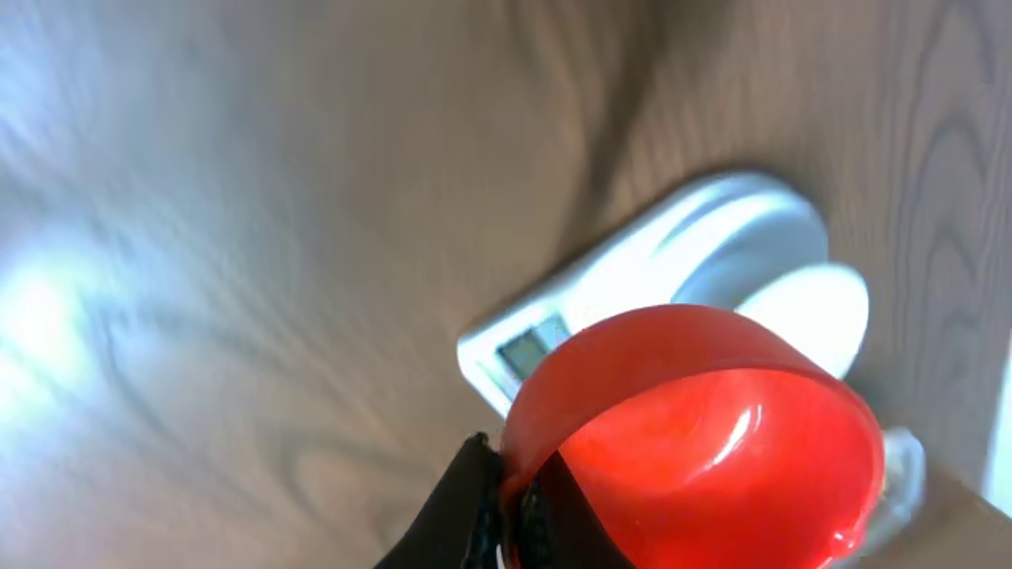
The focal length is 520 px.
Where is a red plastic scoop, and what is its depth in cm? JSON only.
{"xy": [718, 441], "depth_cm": 10.0}
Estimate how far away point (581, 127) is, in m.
0.255
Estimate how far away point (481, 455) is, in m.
0.082
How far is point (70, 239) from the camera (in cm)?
20.1
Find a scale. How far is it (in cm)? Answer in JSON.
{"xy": [725, 247], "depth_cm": 27.5}
